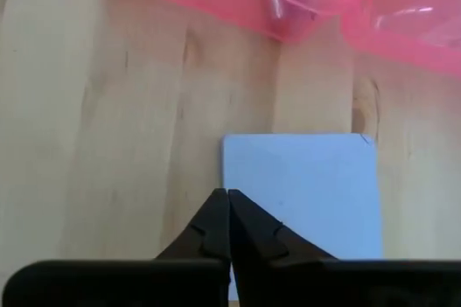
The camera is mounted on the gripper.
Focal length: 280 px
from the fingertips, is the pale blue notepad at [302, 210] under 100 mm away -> yep
